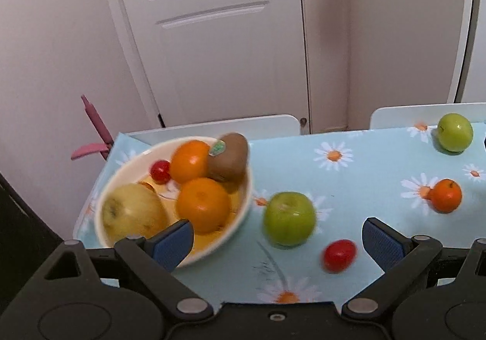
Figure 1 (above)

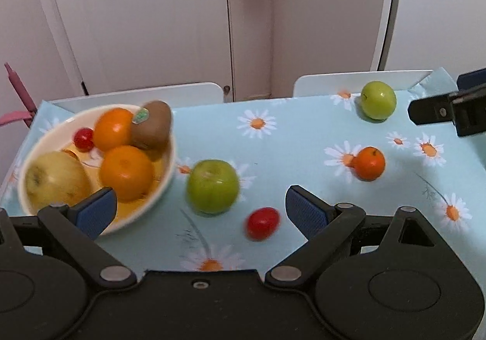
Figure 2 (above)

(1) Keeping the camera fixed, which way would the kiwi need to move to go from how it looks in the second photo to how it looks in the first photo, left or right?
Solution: Right.
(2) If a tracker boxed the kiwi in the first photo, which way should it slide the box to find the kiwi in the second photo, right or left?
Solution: Left.
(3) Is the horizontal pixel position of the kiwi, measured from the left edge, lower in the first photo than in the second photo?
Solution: No.
